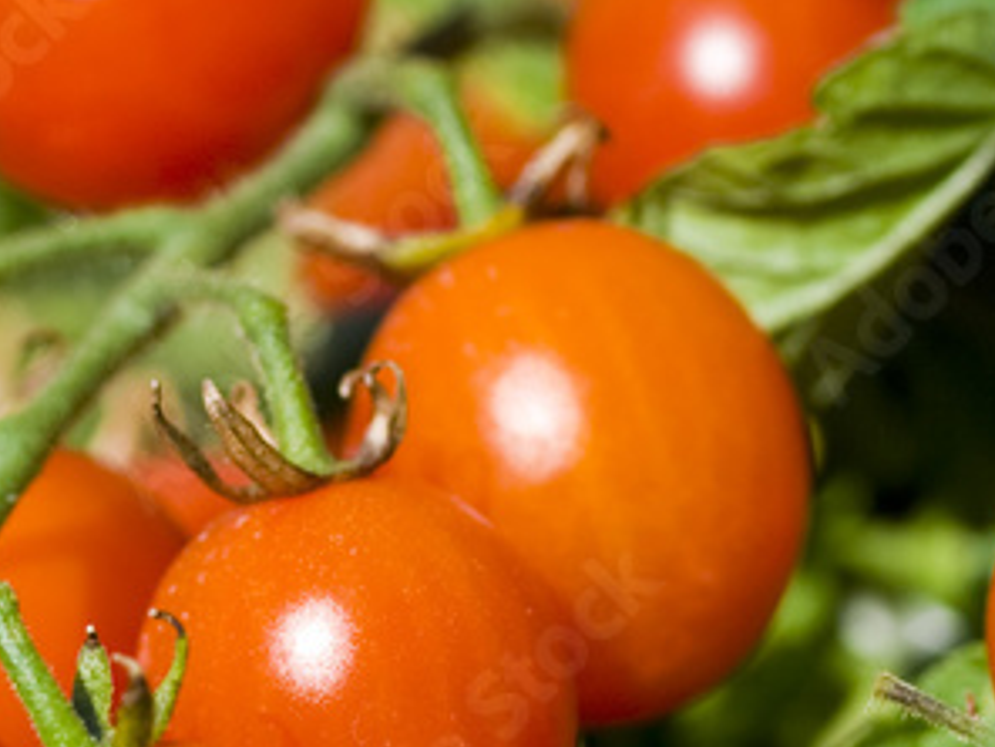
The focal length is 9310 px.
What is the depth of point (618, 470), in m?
0.582
